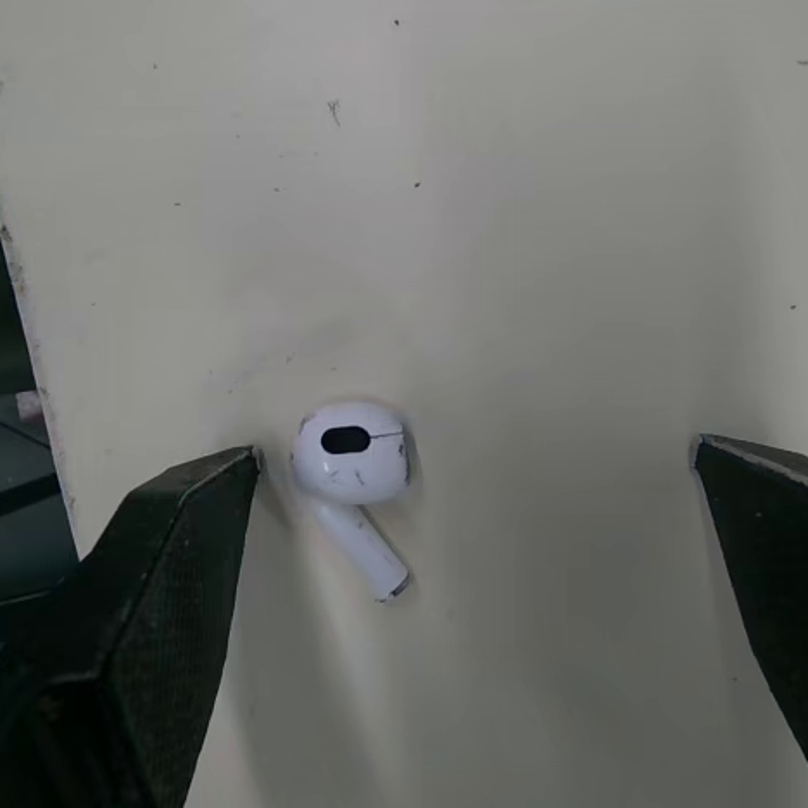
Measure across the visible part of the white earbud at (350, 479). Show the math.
Physical size ~ 2.4 cm
Edge pixels: (350, 403), (350, 560)
Apparent size = 560 - 403 = 157 px
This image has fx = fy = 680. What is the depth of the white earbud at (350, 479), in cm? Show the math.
Depth = focal length * physical size / apparent size = 680 * 2.4 / 157 = 10.4 cm
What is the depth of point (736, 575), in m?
0.087
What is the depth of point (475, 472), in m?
0.102
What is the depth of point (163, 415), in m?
0.102
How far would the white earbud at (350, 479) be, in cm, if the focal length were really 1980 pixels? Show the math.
Depth = focal length * physical size / apparent size = 1980 * 2.4 / 157 = 30.3 cm
